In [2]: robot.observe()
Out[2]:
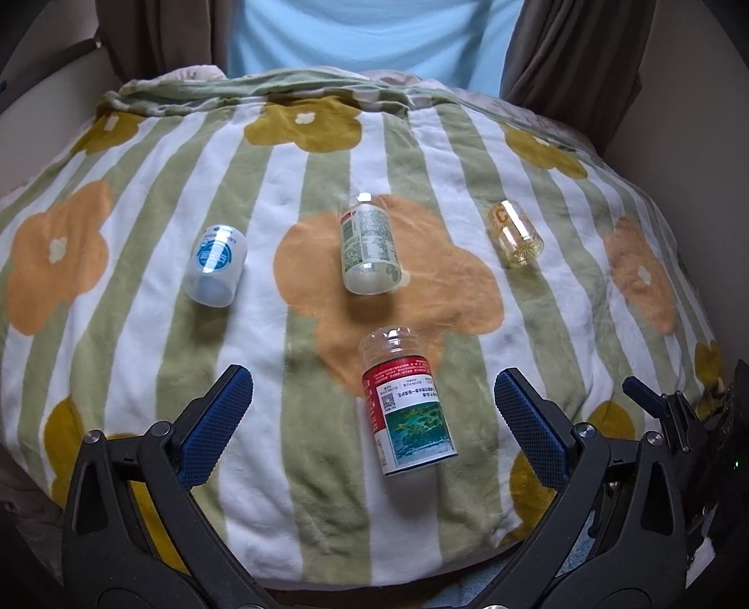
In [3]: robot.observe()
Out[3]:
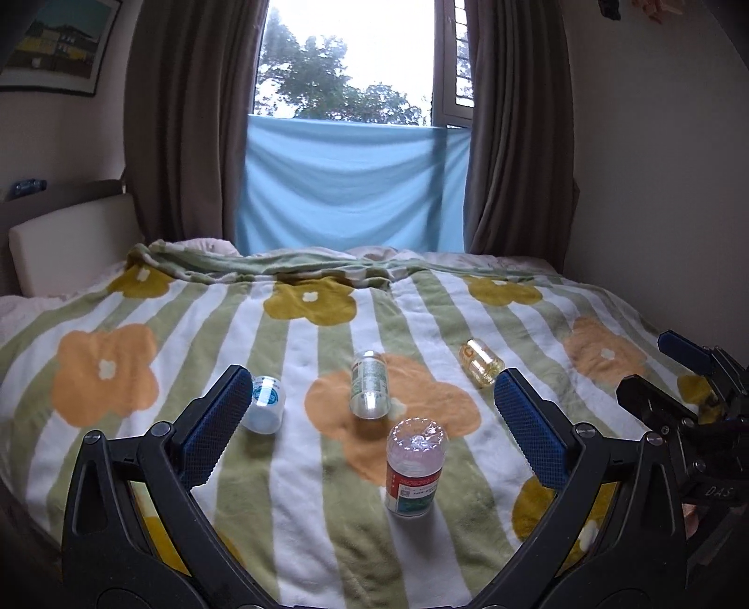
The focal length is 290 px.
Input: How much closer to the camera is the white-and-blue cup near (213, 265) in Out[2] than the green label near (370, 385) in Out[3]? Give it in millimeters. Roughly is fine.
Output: 158 mm
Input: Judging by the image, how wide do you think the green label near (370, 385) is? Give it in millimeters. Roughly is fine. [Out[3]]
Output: 55 mm
